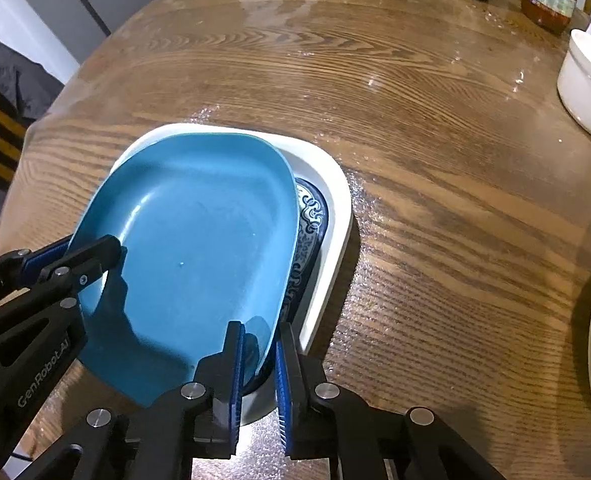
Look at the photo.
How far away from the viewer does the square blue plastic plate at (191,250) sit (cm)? 15.2 centimeters
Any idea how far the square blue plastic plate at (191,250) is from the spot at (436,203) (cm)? 13.6 centimeters
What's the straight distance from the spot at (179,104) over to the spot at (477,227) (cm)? 23.2 centimeters
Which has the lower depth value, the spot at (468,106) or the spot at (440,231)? the spot at (440,231)
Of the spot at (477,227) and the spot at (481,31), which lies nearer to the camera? the spot at (477,227)
